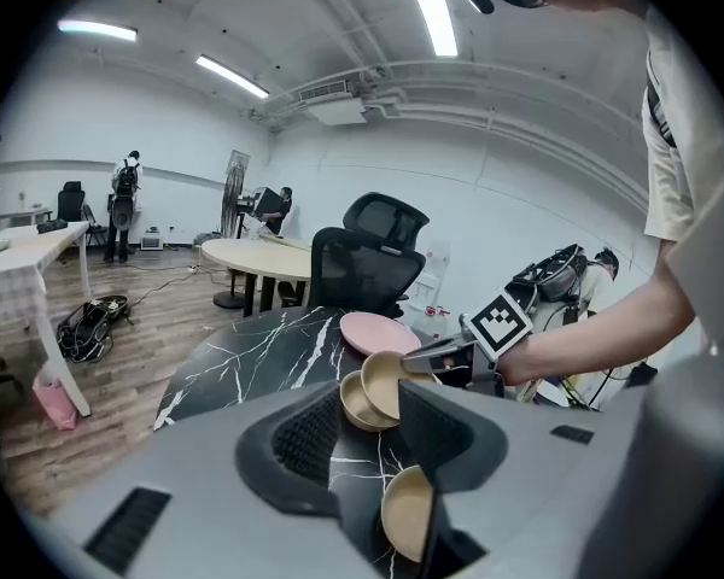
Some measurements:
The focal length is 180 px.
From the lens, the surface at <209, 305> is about 1.56 metres away.
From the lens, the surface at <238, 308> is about 1.71 metres away.
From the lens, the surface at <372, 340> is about 0.51 metres away.
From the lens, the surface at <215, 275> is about 2.23 metres away.
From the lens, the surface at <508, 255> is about 1.78 metres away.
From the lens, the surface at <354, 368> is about 0.39 metres away.
